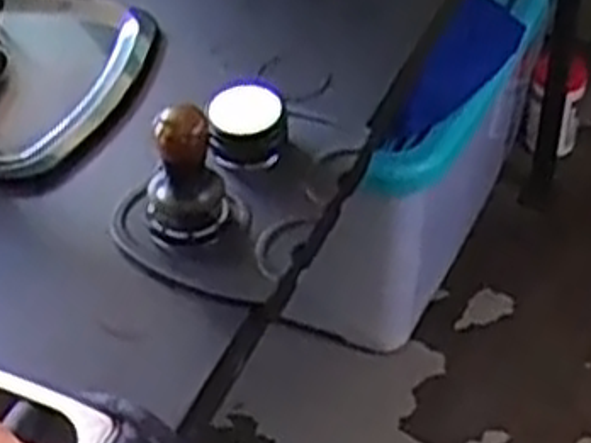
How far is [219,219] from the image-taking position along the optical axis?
840 mm

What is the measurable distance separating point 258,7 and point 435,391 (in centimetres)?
95.5

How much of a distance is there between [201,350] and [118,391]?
65 millimetres

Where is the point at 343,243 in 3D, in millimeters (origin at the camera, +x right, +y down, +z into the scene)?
(73, 34, 1741)

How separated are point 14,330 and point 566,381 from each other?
1.31 m

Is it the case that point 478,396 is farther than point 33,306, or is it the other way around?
point 478,396

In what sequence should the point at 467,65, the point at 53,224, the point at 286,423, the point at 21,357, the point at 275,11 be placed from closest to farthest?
the point at 21,357 < the point at 53,224 < the point at 275,11 < the point at 467,65 < the point at 286,423

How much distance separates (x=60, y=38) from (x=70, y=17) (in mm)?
22

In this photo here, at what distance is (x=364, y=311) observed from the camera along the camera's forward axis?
1.85 meters

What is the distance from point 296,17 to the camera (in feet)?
3.64

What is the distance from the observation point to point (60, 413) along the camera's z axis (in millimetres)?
738

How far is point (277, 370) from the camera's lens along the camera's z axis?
6.098ft

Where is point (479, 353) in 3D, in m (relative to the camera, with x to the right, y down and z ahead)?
(0.310, 0.223, 1.940)

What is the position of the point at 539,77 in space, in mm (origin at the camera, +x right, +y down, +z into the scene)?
(430, -254, 2067)

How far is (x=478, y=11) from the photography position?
5.092ft

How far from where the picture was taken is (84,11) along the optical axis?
1.02 meters

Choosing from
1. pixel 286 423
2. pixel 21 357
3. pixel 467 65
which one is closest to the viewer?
pixel 21 357

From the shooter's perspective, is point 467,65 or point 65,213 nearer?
point 65,213

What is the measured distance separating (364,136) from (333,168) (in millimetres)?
40

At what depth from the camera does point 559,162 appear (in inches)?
84.92

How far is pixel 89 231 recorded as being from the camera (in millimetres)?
868

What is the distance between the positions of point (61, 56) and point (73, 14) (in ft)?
0.14

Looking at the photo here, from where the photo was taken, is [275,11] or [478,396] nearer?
[275,11]
